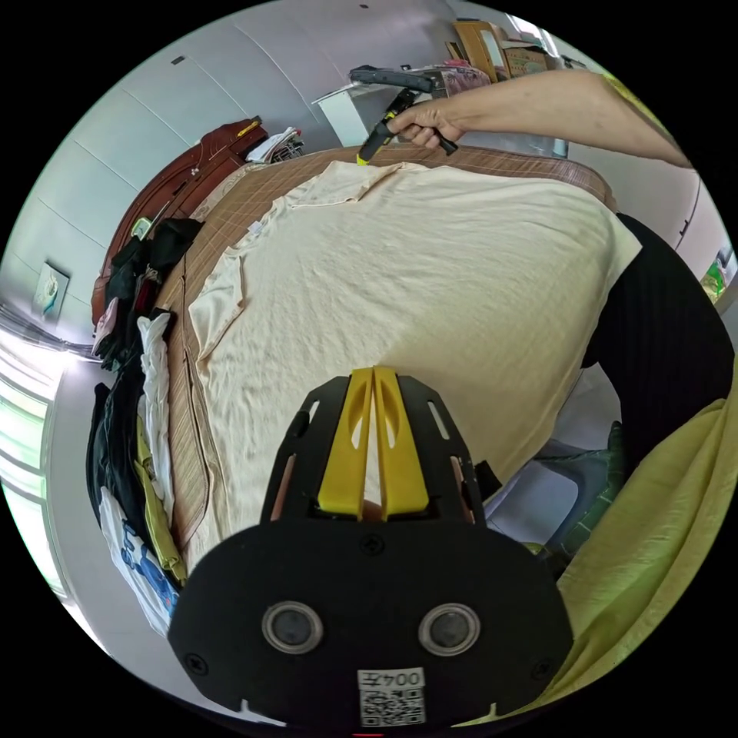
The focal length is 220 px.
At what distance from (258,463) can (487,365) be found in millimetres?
244

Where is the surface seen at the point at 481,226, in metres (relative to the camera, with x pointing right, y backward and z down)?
(0.122, -0.188, -0.164)

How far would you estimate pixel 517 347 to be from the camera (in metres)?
0.138

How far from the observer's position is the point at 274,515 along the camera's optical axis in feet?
0.184

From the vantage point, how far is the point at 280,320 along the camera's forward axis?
0.936 feet

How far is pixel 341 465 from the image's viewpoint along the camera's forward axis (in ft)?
0.233

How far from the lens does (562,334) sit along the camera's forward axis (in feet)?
0.410

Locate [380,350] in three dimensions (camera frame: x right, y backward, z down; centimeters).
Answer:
(0.8, -18.9, -2.1)

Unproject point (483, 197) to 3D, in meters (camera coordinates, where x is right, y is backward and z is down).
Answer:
(0.144, -0.198, -0.227)

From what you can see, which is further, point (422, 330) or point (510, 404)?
point (422, 330)

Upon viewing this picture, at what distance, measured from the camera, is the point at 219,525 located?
20.0cm

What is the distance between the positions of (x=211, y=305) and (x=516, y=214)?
1.851 feet

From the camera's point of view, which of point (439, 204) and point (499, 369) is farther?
point (439, 204)

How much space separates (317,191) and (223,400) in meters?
0.497

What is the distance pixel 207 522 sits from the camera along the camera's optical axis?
21.8cm

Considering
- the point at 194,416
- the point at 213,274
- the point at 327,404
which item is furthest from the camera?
the point at 213,274

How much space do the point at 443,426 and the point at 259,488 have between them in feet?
0.682

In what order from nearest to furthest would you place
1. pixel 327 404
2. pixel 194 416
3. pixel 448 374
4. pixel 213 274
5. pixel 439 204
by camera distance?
pixel 327 404 → pixel 448 374 → pixel 439 204 → pixel 194 416 → pixel 213 274

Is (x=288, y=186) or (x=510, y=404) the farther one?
(x=288, y=186)

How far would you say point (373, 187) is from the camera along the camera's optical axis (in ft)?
1.028

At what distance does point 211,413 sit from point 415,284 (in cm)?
34.5

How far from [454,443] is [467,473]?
0.042 ft

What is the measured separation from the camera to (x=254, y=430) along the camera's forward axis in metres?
0.238
